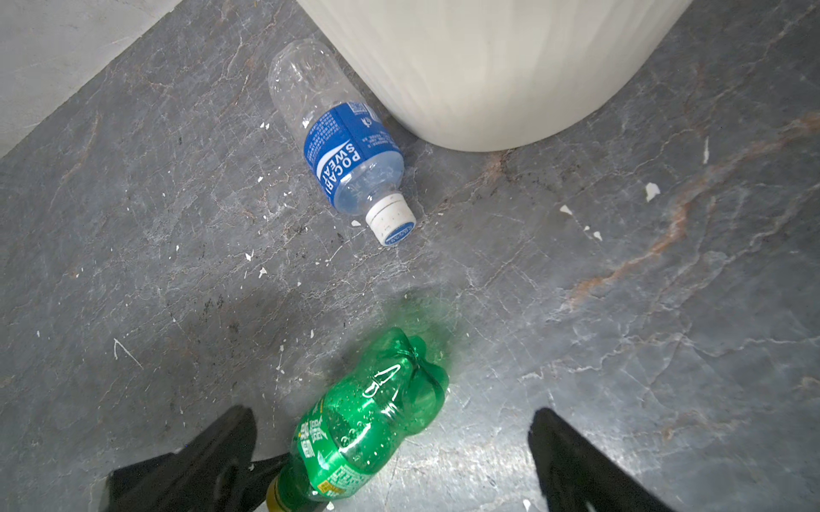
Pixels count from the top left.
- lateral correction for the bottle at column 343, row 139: left
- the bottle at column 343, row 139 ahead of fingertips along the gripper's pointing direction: 140 mm
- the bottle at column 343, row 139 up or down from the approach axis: up
